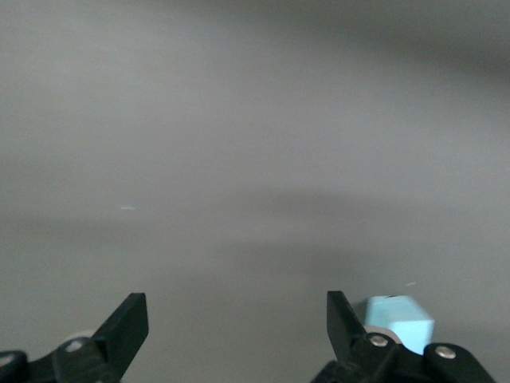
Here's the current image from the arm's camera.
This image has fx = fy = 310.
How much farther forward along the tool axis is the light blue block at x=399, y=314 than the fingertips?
roughly 25.6cm
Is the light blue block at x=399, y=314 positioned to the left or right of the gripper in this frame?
right
